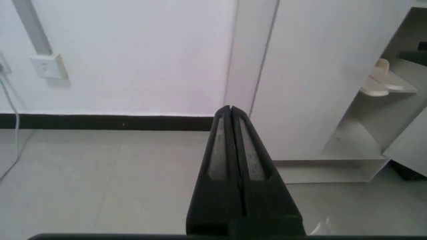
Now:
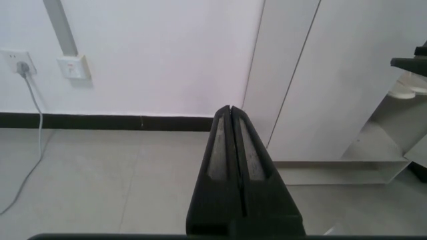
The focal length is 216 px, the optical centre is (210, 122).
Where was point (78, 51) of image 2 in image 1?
[52, 49]
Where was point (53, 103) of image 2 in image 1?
[30, 102]
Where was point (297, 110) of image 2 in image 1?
[269, 108]
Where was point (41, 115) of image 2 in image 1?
[17, 115]
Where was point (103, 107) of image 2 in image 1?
[81, 106]
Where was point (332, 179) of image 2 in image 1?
[314, 178]
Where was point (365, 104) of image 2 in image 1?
[338, 101]
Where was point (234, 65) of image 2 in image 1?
[212, 64]
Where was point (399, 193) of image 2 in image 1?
[381, 190]
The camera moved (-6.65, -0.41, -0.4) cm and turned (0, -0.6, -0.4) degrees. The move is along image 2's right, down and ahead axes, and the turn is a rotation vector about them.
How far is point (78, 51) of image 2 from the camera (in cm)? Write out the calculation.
Match in image 1: (52, 49)
Lens distortion: small
Without the rotation = (52, 49) rotated by (0, 0.6, 0.4) degrees = (56, 48)
Disparity in x = 56 - 78 = -22 px
Pixels from centre = 56 - 210 = -154 px
Depth = (focal length * move right - pixels from centre * move ahead) / disparity = (216 * (-6.65) - (-154) * (-0.4)) / (-22) = (-1436.4 - 61.6) / (-22) = -1498 / (-22) = 68.1 cm
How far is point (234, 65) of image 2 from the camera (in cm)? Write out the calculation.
Match in image 1: (212, 64)
Lens distortion: small
Without the rotation = (212, 64) rotated by (0, 0.6, 0.4) degrees = (215, 64)
Disparity in x = 215 - 234 = -19 px
Pixels from centre = 215 - 210 = 5 px
Depth = (focal length * move right - pixels from centre * move ahead) / disparity = (216 * (-6.65) - 5 * (-0.4)) / (-19) = (-1436.4 - (-2)) / (-19) = -1434.4 / (-19) = 75.5 cm
